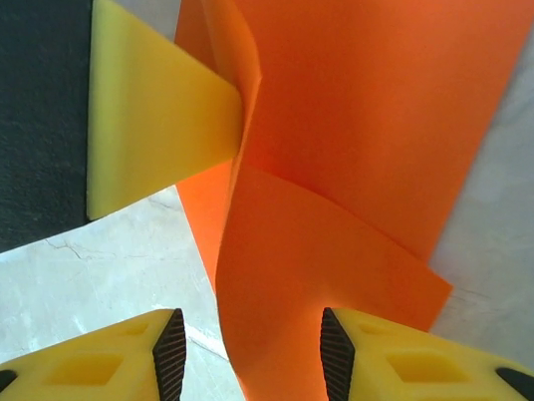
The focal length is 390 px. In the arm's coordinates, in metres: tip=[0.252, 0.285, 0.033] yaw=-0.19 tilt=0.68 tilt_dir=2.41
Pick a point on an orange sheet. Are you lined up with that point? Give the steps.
Orange sheet: at (369, 54)
Going straight down, the gripper lands at: (284, 305)
Gap right in the image: about 0.019 m
Gap up in the image: about 0.065 m
Image right, in the arm's axes = (cos(yaw), sin(yaw)) = (cos(-0.19), sin(-0.19)) = (0.982, -0.189)
Image up, in the arm's axes = (-sin(yaw), cos(yaw)) = (0.189, 0.982)
Move = gap right * image right + gap up * image up = 0.019 * (0.982, -0.189) + 0.065 * (0.189, 0.982) = (0.031, 0.060) m
New position = tip + move = (0.252, 0.285) + (0.031, 0.060) = (0.283, 0.345) m
Distance to move = sqrt(0.031^2 + 0.060^2) = 0.068 m
Lined up (within 0.02 m)? 0.068 >= 0.02, so no
